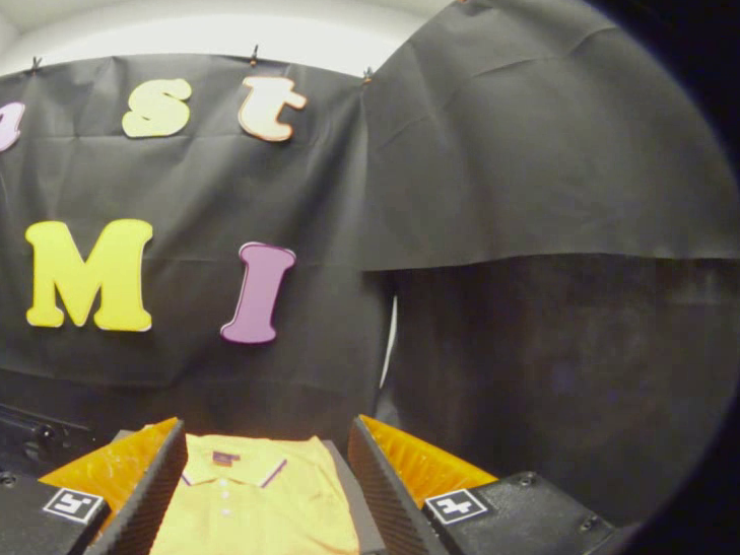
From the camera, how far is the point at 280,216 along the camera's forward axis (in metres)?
0.79

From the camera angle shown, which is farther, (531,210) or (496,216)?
(496,216)

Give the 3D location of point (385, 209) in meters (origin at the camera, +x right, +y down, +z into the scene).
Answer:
(0.042, -0.184, 0.771)

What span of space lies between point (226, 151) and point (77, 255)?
484 mm

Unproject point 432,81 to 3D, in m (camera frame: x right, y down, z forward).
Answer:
(0.180, -0.487, 0.587)

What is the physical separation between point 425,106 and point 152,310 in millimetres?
835

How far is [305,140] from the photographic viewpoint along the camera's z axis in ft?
2.70

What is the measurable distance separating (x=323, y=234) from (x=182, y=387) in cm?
58.6

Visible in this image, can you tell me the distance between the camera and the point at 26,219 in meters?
0.46

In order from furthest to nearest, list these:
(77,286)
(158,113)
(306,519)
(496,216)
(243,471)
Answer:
(158,113) > (77,286) > (496,216) > (243,471) > (306,519)

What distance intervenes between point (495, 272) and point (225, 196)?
0.63m

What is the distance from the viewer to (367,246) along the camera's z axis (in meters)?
0.80

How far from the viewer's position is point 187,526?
0.643 feet

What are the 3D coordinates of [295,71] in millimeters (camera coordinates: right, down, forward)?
(-166, -743, 808)

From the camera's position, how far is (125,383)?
0.60 metres

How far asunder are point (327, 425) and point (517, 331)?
0.58 m

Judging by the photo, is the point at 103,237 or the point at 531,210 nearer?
the point at 531,210

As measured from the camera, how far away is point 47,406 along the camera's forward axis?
474 mm

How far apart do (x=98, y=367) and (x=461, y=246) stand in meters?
0.87

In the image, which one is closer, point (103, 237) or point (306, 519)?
point (306, 519)

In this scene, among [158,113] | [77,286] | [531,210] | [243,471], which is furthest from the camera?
[158,113]

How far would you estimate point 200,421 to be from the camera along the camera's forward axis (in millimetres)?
708

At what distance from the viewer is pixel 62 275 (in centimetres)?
51.7
